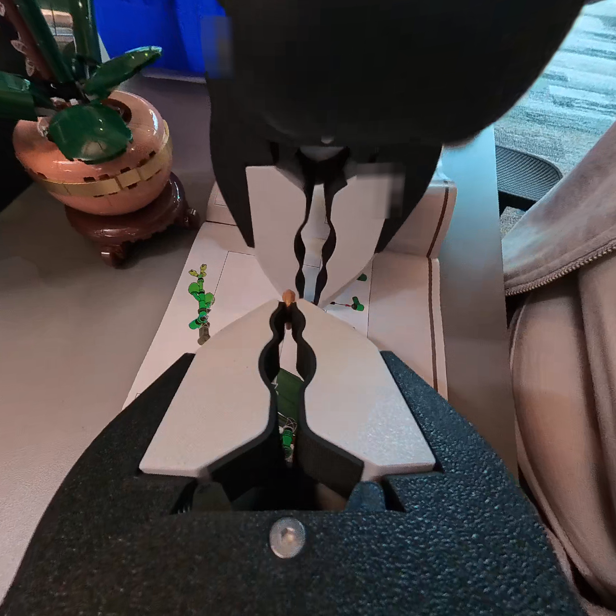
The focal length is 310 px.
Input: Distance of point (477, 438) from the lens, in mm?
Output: roughly 70 millimetres
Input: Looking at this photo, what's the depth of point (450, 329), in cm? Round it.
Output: roughly 21 centimetres
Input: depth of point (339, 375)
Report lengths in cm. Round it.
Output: roughly 9 centimetres
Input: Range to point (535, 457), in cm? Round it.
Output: roughly 19 centimetres
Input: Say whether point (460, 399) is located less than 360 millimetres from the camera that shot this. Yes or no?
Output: yes
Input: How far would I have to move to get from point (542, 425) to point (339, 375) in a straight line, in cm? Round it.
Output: roughly 18 centimetres
